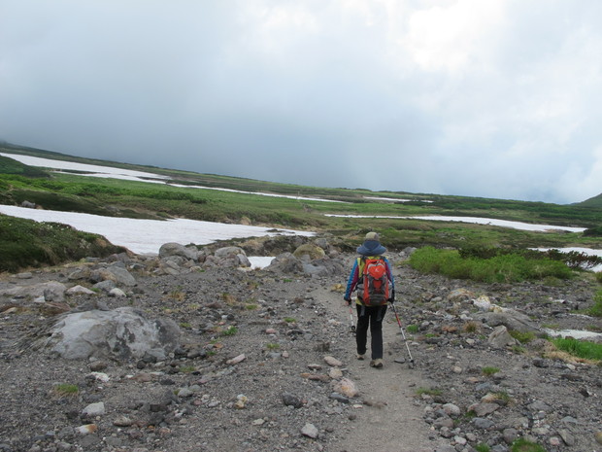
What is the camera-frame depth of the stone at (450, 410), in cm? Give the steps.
Edges: (442, 409), (460, 409)
True size across the line of sight ≈ 27.2 cm
Apparent size = 460 − 442 = 18 px
Focal length ≈ 420 px
Distance from the camera = focal length × true size / apparent size = 420 × 27.2 / 18 = 634.7 cm
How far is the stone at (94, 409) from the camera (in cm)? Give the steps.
Edges: (82, 412), (105, 408)
True size across the line of sight ≈ 32.7 cm
Apparent size = √((105 − 82)² + (412 − 408)²) = 23 px
Distance from the camera = focal length × true size / apparent size = 420 × 32.7 / 23 = 597.1 cm
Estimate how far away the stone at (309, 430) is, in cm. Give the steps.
Edges: (300, 431), (319, 431)
True size across the line of sight ≈ 24.9 cm
Apparent size = 319 − 300 = 19 px
Distance from the camera = focal length × true size / apparent size = 420 × 24.9 / 19 = 550.4 cm
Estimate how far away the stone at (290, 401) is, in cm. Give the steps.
Edges: (281, 398), (303, 403)
True size across the line of sight ≈ 35.1 cm
Apparent size = √((303 − 281)² + (403 − 398)²) = 23 px
Distance from the camera = focal length × true size / apparent size = 420 × 35.1 / 23 = 641.0 cm
